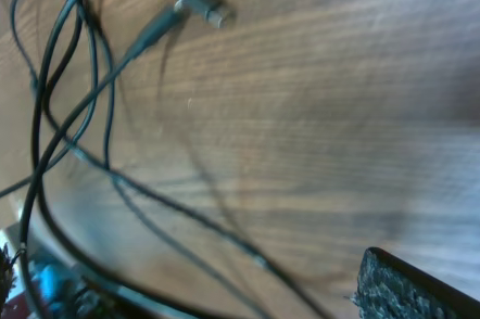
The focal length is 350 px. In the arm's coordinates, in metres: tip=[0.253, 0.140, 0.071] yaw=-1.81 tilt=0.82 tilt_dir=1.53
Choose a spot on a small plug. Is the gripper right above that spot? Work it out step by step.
Small plug: pixel (198, 1)
Going straight down, the gripper lands at: (337, 144)
Gap right in the picture: about -0.077 m
Gap up in the picture: about 0.044 m
Picture right, in the arm's axes = (cos(yaw), sin(yaw)) = (cos(-1.81), sin(-1.81)) = (-0.237, -0.972)
Picture up, in the arm's axes = (-sin(yaw), cos(yaw)) = (0.972, -0.237)
Move = gap right * picture right + gap up * picture up = -0.077 * (-0.237, -0.972) + 0.044 * (0.972, -0.237) = (0.061, 0.064) m
Goal = tip + move = (0.253, 0.140) + (0.061, 0.064) = (0.314, 0.204) m
Length of the move = sqrt(0.061^2 + 0.064^2) = 0.088 m
Lined up (within 0.02 m)? 0.088 >= 0.02, so no
